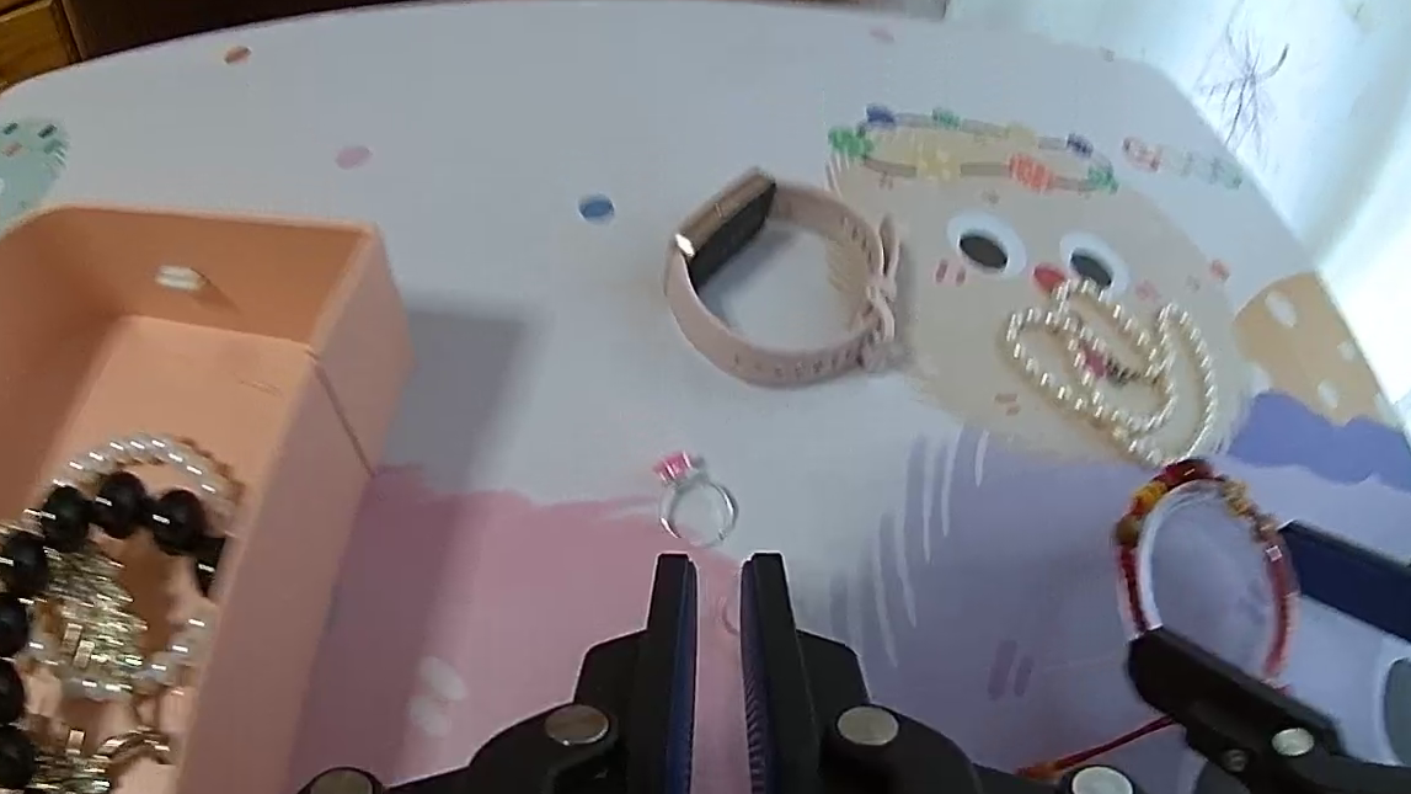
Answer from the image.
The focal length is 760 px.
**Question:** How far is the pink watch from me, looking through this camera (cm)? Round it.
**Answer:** 20 centimeters

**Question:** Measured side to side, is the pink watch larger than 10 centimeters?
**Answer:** no

